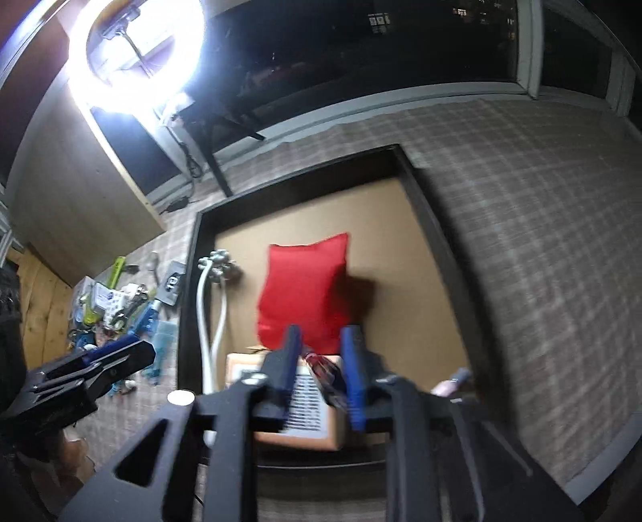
distance from pixel 525,253 to pixel 480,385, in metres? Round it.
0.17
Which sits in front relative to the camera, pixel 295,357 or pixel 214,71?
pixel 295,357
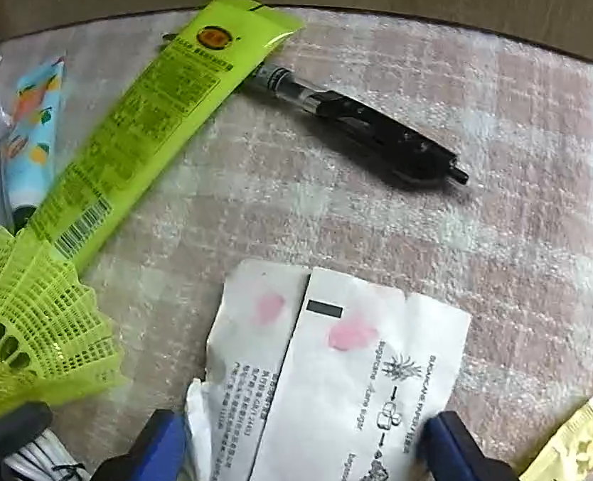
distance from pixel 84,200 to pixel 590,218, in metres? Round it.
0.17
Which sits in front relative to the camera, pixel 228,104 or pixel 484,381?
pixel 484,381
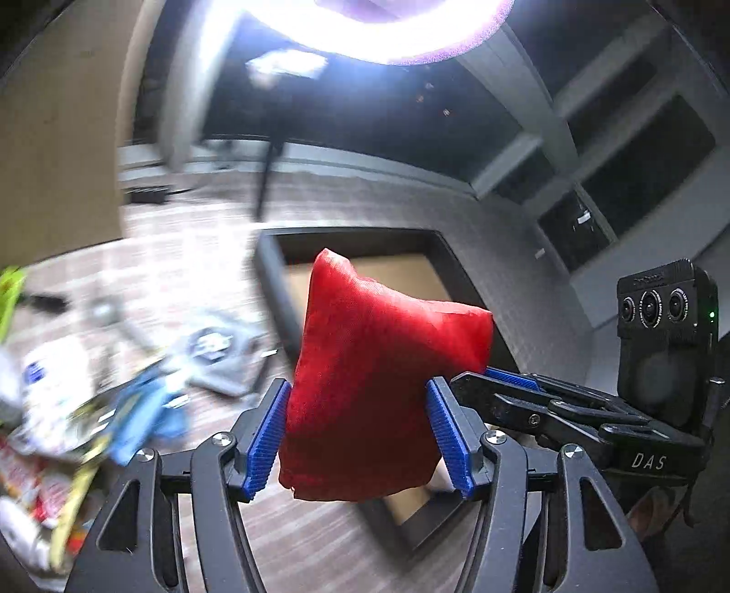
distance from pixel 164,319 to pixel 139,226, in metres? Round it.
0.12
Which sits in front relative to the camera, pixel 374,204 or pixel 268,205?
pixel 268,205
